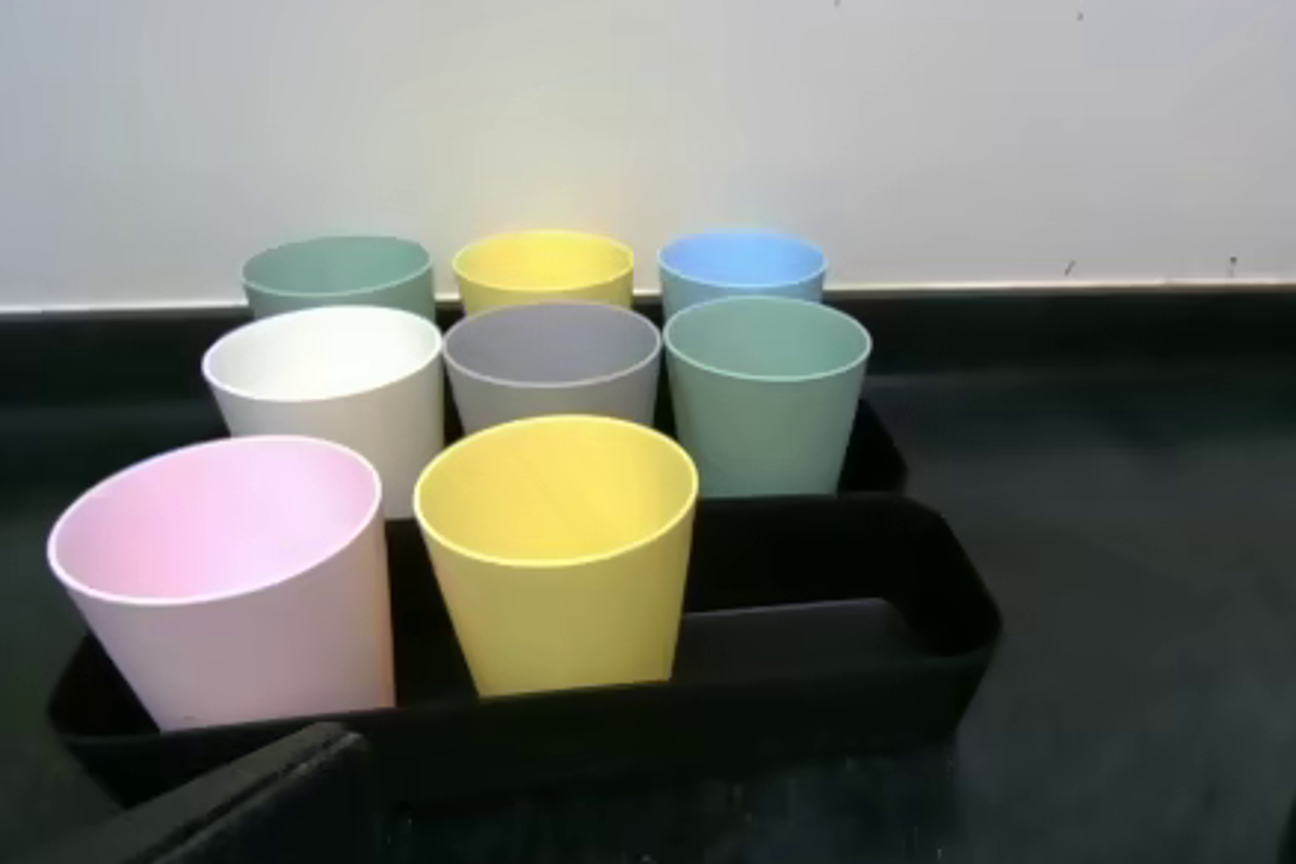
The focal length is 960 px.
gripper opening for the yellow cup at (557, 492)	64 mm
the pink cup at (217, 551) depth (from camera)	272 mm
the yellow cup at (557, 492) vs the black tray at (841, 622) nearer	The yellow cup
